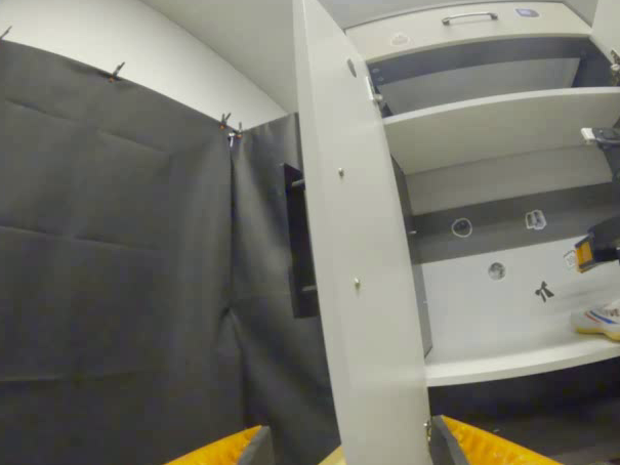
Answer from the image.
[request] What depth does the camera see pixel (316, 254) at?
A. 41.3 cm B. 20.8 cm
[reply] B. 20.8 cm
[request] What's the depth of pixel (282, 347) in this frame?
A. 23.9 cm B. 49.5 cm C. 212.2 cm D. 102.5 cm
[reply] D. 102.5 cm
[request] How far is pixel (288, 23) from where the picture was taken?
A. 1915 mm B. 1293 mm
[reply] A. 1915 mm
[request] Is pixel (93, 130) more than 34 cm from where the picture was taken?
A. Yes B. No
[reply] A. Yes
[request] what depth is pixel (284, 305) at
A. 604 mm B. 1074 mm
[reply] B. 1074 mm
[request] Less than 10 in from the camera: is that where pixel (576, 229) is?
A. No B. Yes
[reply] A. No
